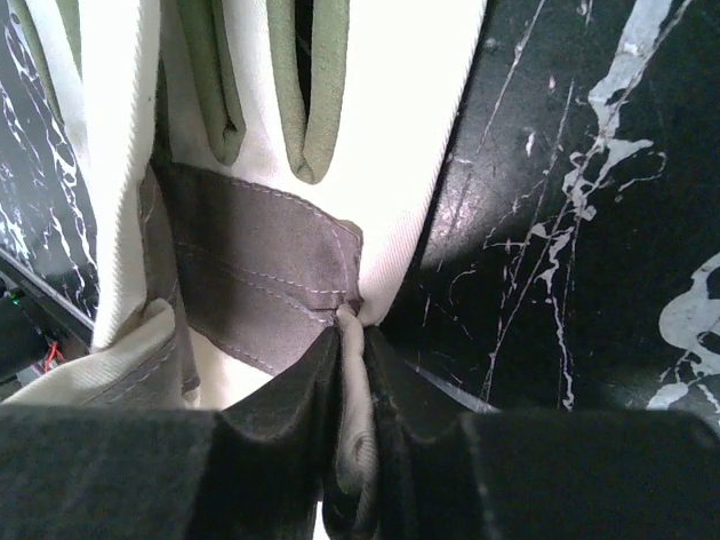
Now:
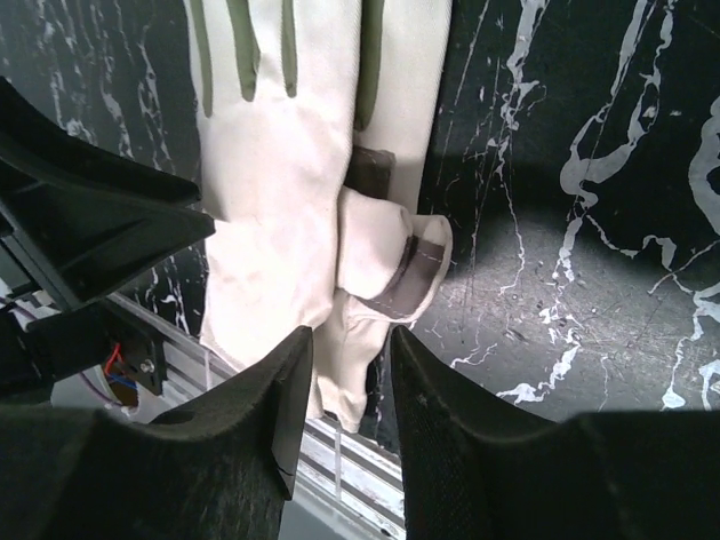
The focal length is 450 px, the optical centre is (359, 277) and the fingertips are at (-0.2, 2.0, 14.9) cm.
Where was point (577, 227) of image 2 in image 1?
[677, 395]
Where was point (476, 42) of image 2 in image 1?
[528, 43]
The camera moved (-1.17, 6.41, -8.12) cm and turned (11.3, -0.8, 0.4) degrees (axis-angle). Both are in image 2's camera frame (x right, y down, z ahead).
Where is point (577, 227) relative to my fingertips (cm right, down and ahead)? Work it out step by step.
Match in image 1: (677, 395)
Lens distortion: small
Without the rotation = (677, 395) rotated by (-11.3, 0.8, -0.4) degrees = (713, 496)
Parallax in y = 496 - 227 = 269 px
Pixels from centre = 496 - 277 = 219 px
Depth = (focal length * move down - pixels from centre * move ahead) / parallax = (450 * 6.41 - 219 * (-8.12)) / 269 = (2884.5 - (-1778.28)) / 269 = 4662.78 / 269 = 17.3 cm
Right of the camera = (x - centre x) * depth / focal length = (577 - 359) * 17.3 / 450 = 8.4 cm
Down from the camera = (y - centre y) * depth / focal length = (227 - 277) * 17.3 / 450 = -1.9 cm
Offset = (right, down, depth) - fingertips = (8.4, -1.9, 17.3) - (-0.2, 2.0, 14.9) = (8.6, -3.9, 2.4) cm
Between the fingers? no
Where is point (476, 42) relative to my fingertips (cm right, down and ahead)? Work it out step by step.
Match in image 1: (528, 43)
Lens distortion: small
Without the rotation = (528, 43) rotated by (-11.3, 0.8, -0.4) degrees = (521, 145)
Parallax in y = 145 - 42 = 103 px
Pixels from centre = 145 - 277 = -132 px
Depth = (focal length * move down - pixels from centre * move ahead) / parallax = (450 * 6.41 - (-132) * (-8.12)) / 103 = (2884.5 - 1071.84) / 103 = 1812.66 / 103 = 17.6 cm
Right of the camera = (x - centre x) * depth / focal length = (476 - 359) * 17.6 / 450 = 4.6 cm
Down from the camera = (y - centre y) * depth / focal length = (42 - 277) * 17.6 / 450 = -9.2 cm
Offset = (right, down, depth) - fingertips = (4.6, -9.2, 17.6) - (-0.2, 2.0, 14.9) = (4.8, -11.2, 2.7) cm
Between the fingers? no
